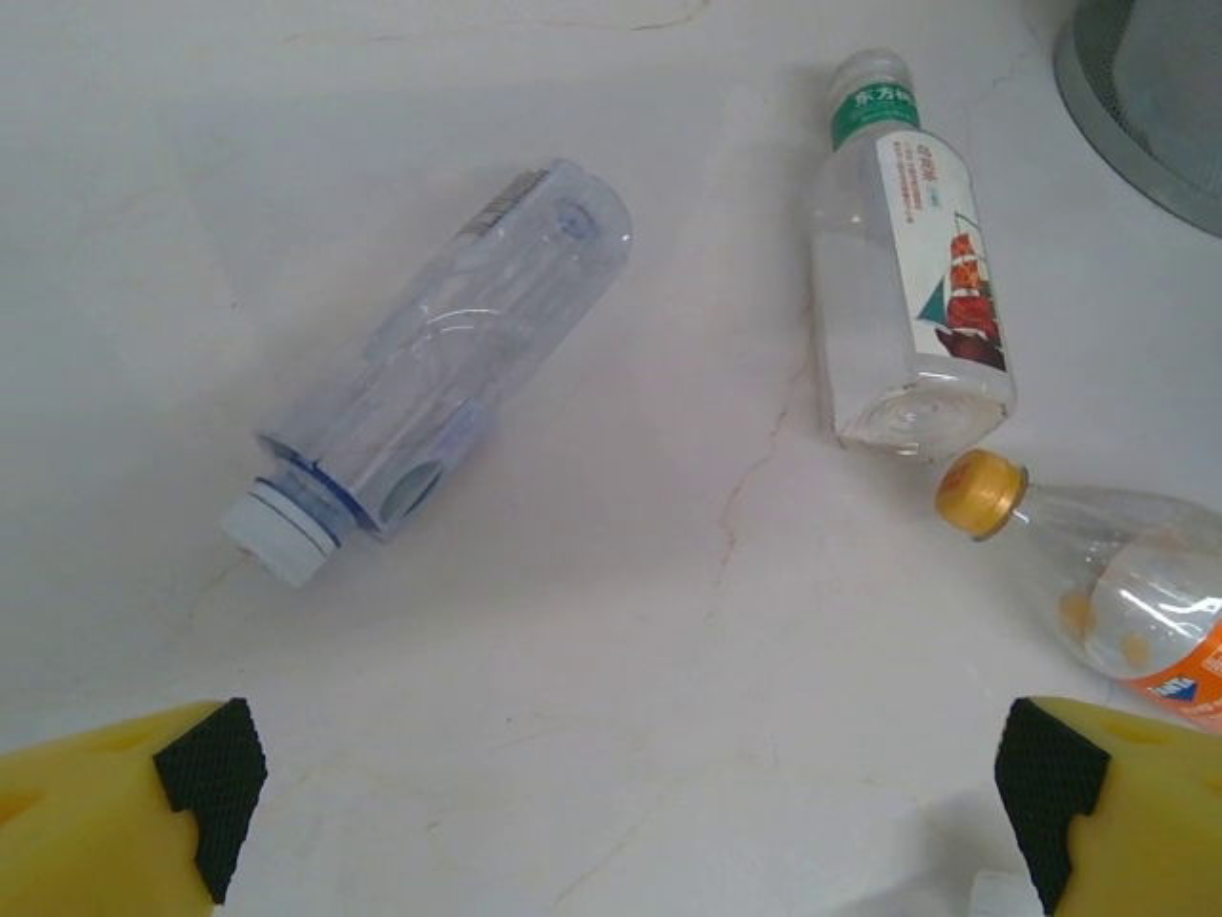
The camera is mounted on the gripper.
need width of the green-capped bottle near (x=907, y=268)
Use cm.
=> 7.3
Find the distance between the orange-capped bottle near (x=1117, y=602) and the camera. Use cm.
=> 26.4
